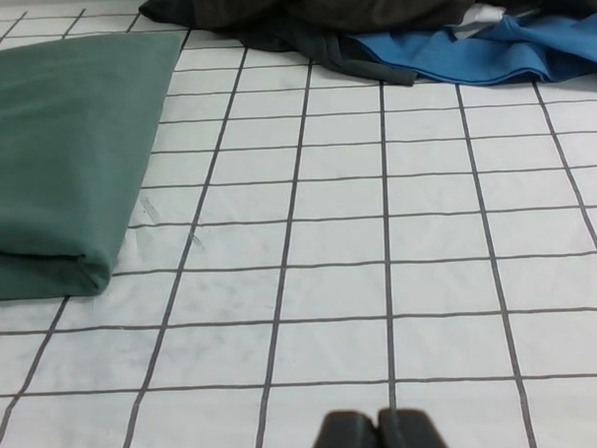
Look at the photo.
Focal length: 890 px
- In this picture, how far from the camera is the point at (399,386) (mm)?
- 337 millimetres.
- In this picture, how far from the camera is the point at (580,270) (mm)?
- 389 millimetres.
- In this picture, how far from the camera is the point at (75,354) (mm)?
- 368 millimetres.
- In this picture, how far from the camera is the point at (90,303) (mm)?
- 399 millimetres.
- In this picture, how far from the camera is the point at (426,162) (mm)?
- 484 millimetres.
